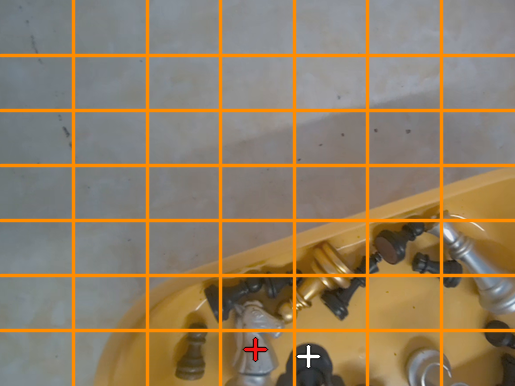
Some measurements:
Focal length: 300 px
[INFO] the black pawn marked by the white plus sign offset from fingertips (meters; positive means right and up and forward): (0.003, 0.006, 0.004)
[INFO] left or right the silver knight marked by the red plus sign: left
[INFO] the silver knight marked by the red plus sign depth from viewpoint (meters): 0.165
